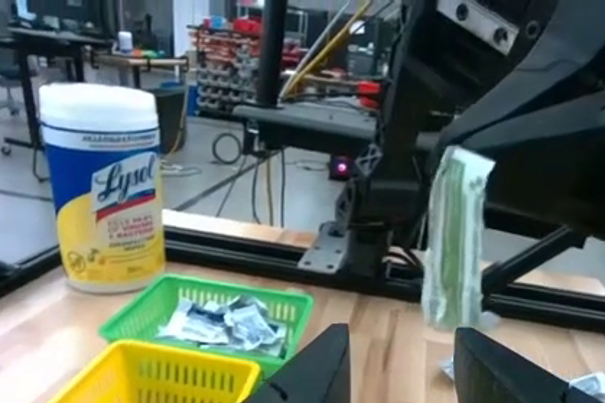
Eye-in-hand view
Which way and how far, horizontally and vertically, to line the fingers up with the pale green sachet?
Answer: right by 0.010 m, then up by 0.025 m
